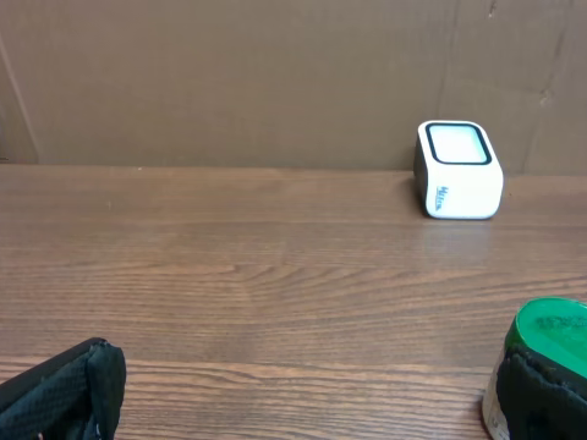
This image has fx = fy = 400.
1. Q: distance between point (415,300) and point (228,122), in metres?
0.411 m
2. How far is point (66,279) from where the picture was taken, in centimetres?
39.4 cm
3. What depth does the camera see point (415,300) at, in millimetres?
362 mm
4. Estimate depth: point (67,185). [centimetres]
58.2 cm
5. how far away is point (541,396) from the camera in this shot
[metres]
0.078 m
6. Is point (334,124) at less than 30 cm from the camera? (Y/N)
N
